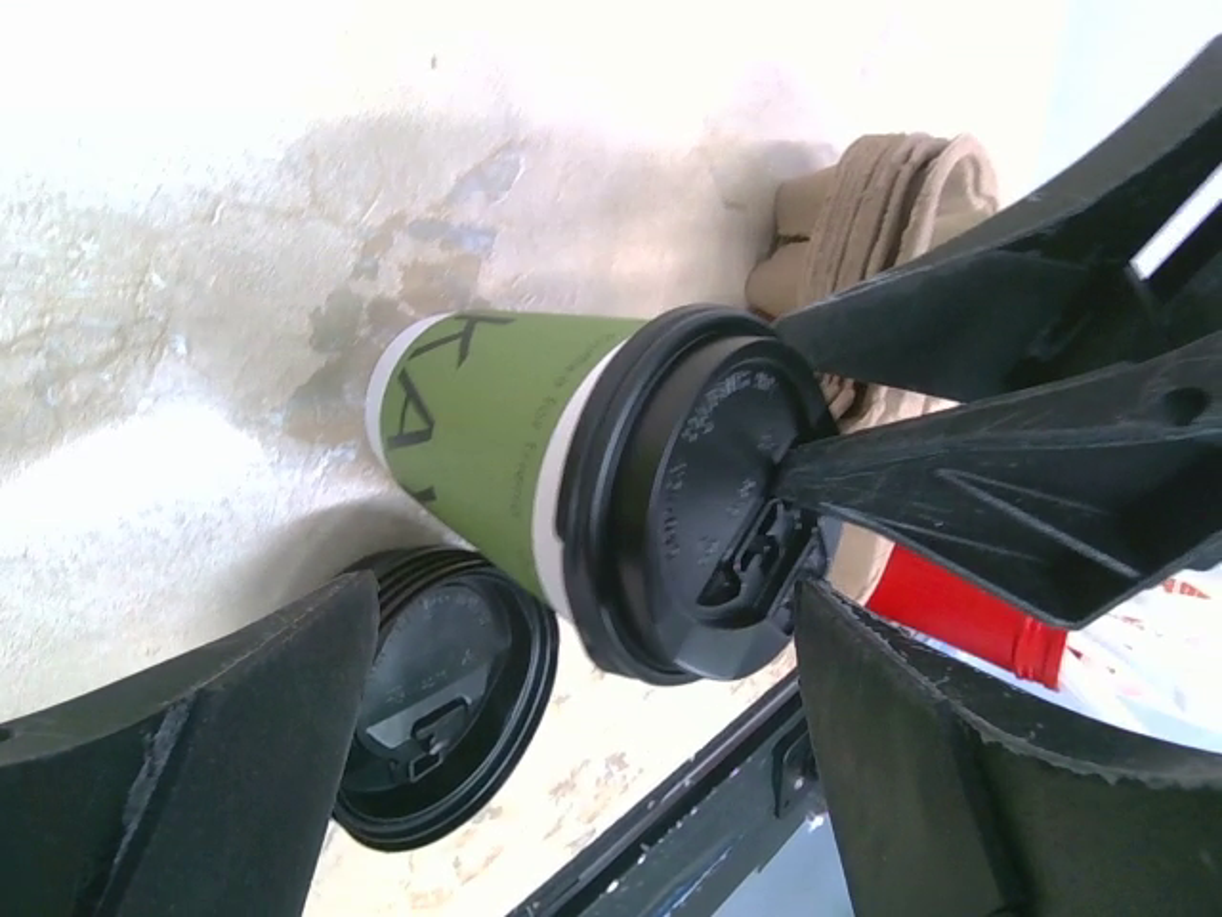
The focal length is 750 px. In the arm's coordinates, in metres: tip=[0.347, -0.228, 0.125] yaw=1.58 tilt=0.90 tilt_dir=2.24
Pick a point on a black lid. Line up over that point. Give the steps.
Black lid: at (694, 419)
Spot straight below the gripper: (571, 581)
Error right in the image ~ 0.024 m
Error up in the image ~ 0.032 m
Image right, in the arm's axes = (cos(yaw), sin(yaw)) = (cos(1.58), sin(1.58)) = (-0.009, 1.000)
Image up, in the arm's axes = (-sin(yaw), cos(yaw)) = (-1.000, -0.009)
Move = error right * image right + error up * image up = 0.024 * (-0.009, 1.000) + 0.032 * (-1.000, -0.009) = (-0.032, 0.024) m
Target = tip + move = (0.347, -0.228) + (-0.032, 0.024) = (0.315, -0.204) m
Distance to move = sqrt((-0.032)**2 + 0.024**2) = 0.040 m
Lined up already (within 0.02 m)? 0.040 >= 0.02, so no
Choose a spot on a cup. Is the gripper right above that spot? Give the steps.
Cup: at (600, 453)
Spot straight below the gripper: (571, 581)
Error right in the image ~ 0.007 m
Error up in the image ~ 0.026 m
Image right, in the arm's axes = (cos(yaw), sin(yaw)) = (cos(1.58), sin(1.58)) = (-0.009, 1.000)
Image up, in the arm's axes = (-sin(yaw), cos(yaw)) = (-1.000, -0.009)
Move = error right * image right + error up * image up = 0.007 * (-0.009, 1.000) + 0.026 * (-1.000, -0.009) = (-0.026, 0.007) m
Target = tip + move = (0.347, -0.228) + (-0.026, 0.007) = (0.321, -0.221) m
Distance to move = sqrt((-0.026)**2 + 0.007**2) = 0.027 m
Lined up (within 0.02 m)? 0.027 >= 0.02, so no
